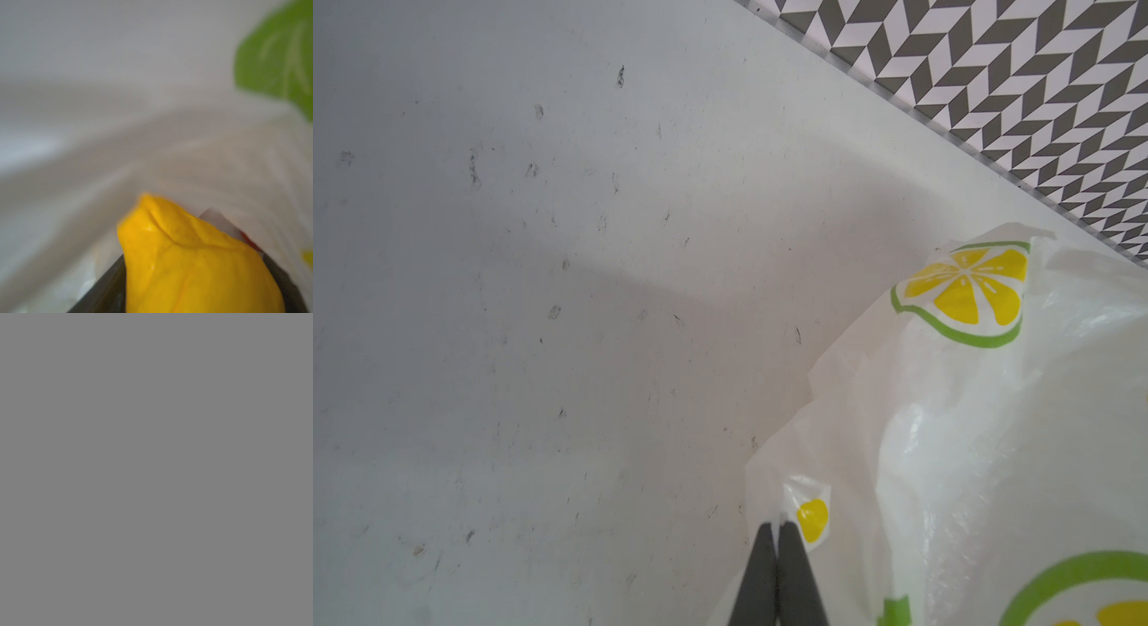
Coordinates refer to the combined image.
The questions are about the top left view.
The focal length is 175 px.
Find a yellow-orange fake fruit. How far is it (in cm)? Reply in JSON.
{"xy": [167, 230], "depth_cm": 6.9}
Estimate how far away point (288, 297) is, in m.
0.06
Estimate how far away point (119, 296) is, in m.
0.07
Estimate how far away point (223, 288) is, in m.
0.06
